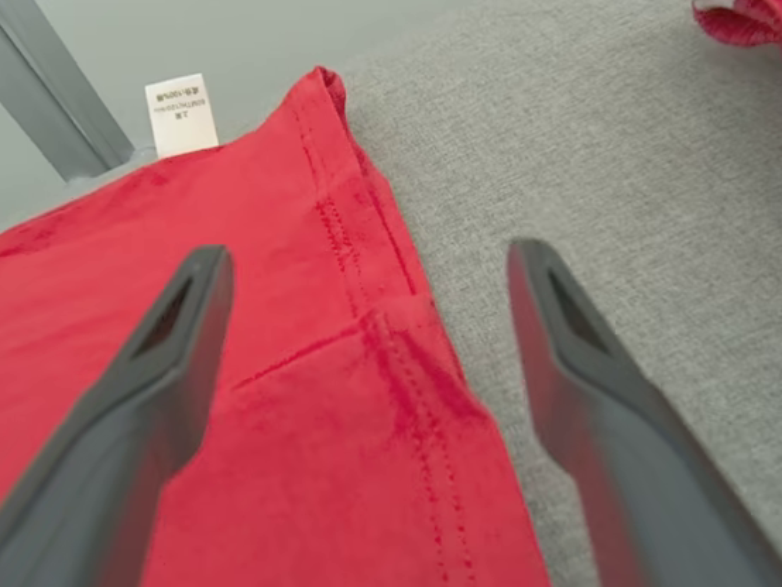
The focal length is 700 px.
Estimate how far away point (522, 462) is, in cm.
14.9
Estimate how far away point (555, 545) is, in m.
0.135
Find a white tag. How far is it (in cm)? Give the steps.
Location: (184, 130)
Edge pixels: (172, 79), (188, 152)
Apparent size = √((188 - 172)² + (152 - 79)²) = 75 px
True size ≈ 3.1 cm
Distance from the camera = focal length × true size / apparent size = 700 × 3.1 / 75 = 28.9 cm
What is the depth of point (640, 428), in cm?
7.3
